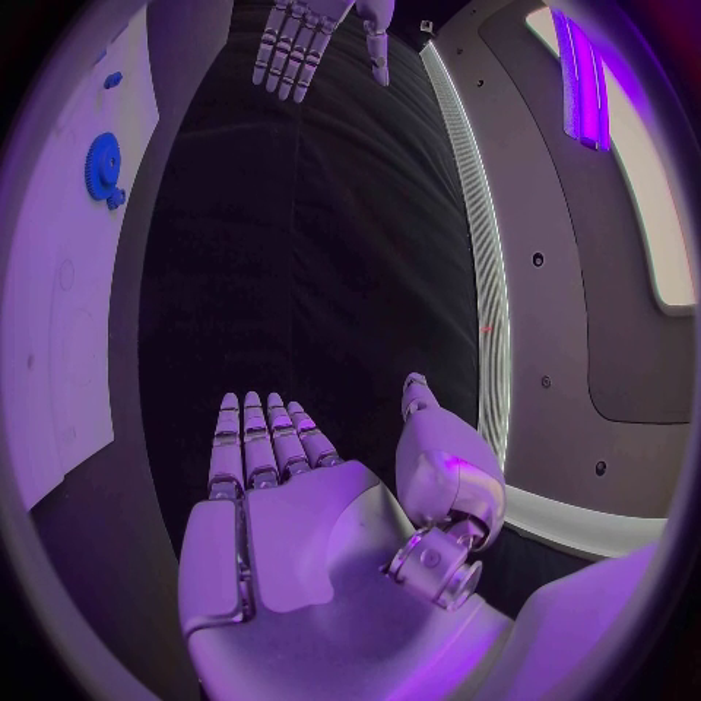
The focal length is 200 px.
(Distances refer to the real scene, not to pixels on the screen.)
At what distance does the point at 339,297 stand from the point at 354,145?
0.66m

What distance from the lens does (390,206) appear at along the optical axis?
873 millimetres

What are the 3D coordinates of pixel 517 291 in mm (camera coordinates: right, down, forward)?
(1302, -350, 1121)

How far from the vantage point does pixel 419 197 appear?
1015 millimetres

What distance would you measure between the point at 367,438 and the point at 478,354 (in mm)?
1099

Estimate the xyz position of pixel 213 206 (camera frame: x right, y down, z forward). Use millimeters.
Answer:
(-396, -345, 456)

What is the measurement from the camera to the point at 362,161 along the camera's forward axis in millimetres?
792

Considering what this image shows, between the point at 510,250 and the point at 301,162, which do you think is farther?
the point at 510,250

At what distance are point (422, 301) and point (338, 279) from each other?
501mm

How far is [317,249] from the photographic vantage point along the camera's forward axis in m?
0.66

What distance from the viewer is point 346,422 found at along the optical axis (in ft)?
2.33

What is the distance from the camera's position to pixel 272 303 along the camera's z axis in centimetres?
57.6

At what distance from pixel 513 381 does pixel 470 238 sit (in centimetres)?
98.2

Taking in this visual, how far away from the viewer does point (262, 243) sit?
21.91 inches

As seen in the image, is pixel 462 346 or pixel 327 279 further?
pixel 462 346

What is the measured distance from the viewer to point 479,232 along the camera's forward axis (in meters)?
1.29

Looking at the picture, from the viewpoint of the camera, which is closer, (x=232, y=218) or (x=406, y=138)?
(x=232, y=218)
